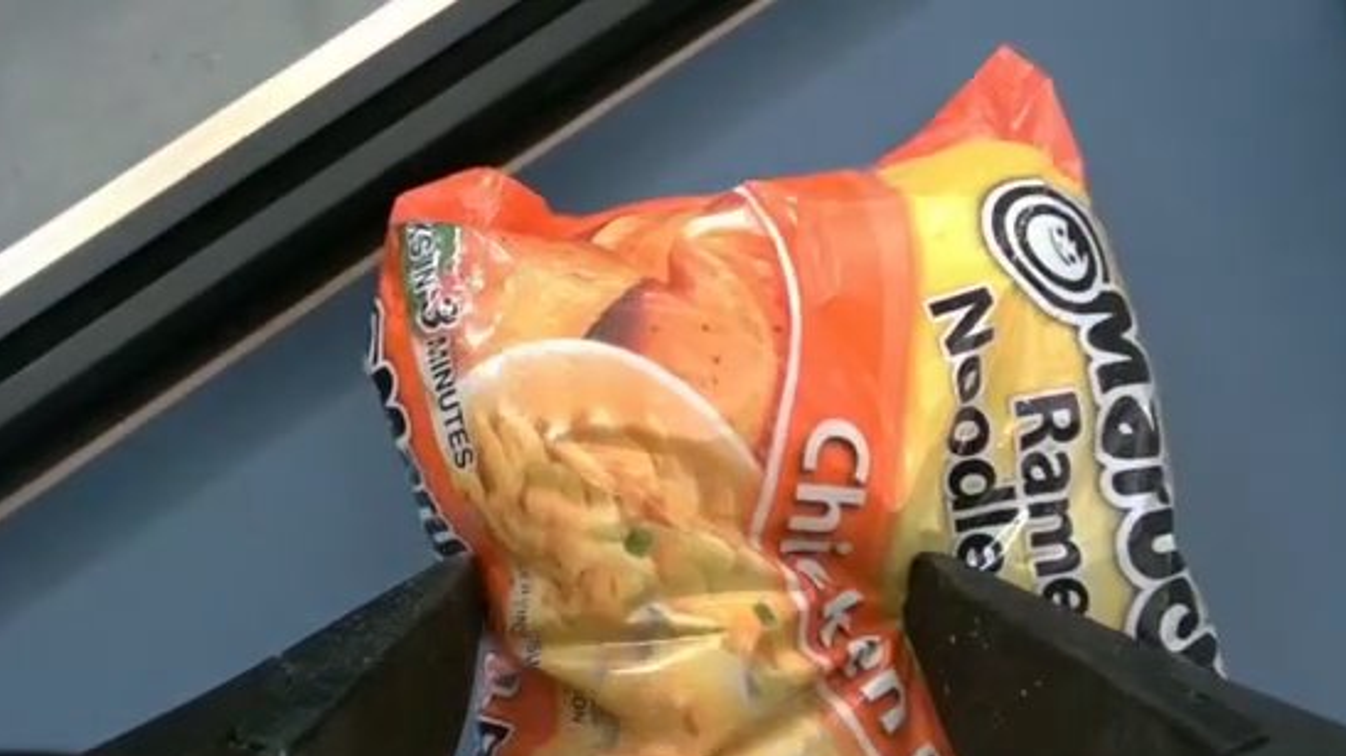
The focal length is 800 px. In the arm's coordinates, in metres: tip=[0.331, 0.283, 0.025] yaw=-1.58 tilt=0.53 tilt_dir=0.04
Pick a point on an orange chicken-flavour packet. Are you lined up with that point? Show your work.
Orange chicken-flavour packet: at (744, 515)
Where the gripper would land: (700, 590)
Offset right in the picture ~ 0.005 m
Offset up in the picture ~ 0.009 m
Picture right, in the arm's axes = (cos(yaw), sin(yaw)) = (cos(-1.58), sin(-1.58)) = (-0.009, -1.000)
Picture up, in the arm's axes = (-sin(yaw), cos(yaw)) = (1.000, -0.009)
Move = offset right * picture right + offset up * picture up = 0.005 * (-0.009, -1.000) + 0.009 * (1.000, -0.009) = (0.009, -0.005) m
Target = tip + move = (0.331, 0.283) + (0.009, -0.005) = (0.340, 0.278) m
Distance to move = sqrt(0.009**2 + (-0.005)**2) = 0.010 m
Lined up (within 0.02 m)? 0.010 < 0.02, so yes
